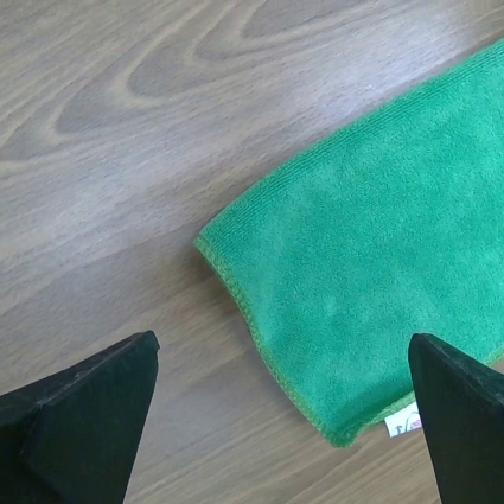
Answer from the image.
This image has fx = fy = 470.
### Relative to the hand, does the small white label fall on the left or right?
right

### I'd like the distance from the camera to the green cloth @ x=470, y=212. Report lengths in centimetres. A rough figure will do. Number only.
24

### Is the closest approach of the TCP's axis to the green cloth within 5 centimetres? (Y/N)
N

### Determine if the end effector, advanced 4.6 centimetres along its pointing direction, would still be short of the small white label. (Y/N)
N

